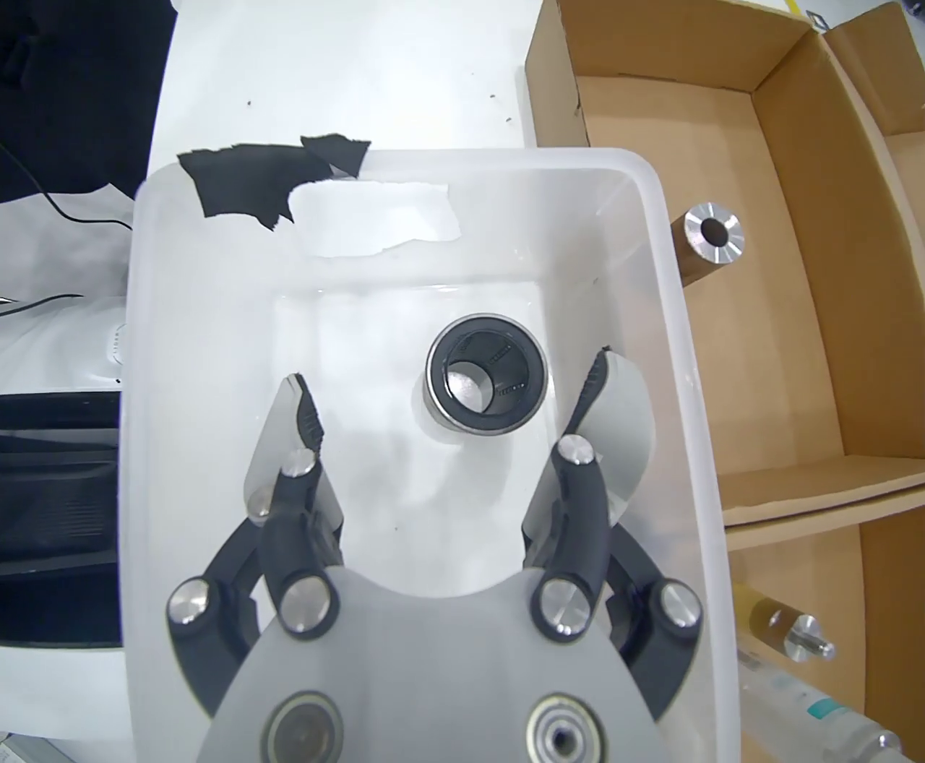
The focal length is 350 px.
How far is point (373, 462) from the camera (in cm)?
19.8
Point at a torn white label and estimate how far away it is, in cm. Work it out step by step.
Location: (376, 215)
Edge pixels: (295, 223), (453, 210)
Size in pixels = sqrt((453 - 295)^2 + (223 - 210)^2) = 159 px
Actual size: about 6.9 cm
Distance from the camera = focal length * actual size / size in pixels = 350 * 6.9 / 159 = 15.2 cm
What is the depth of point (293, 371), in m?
0.203
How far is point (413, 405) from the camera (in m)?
0.206
